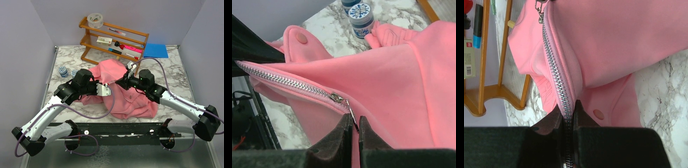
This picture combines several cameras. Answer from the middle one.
> How far apart are the jaw tips and the round pink snap button at pixel (301, 37)?
13.6 cm
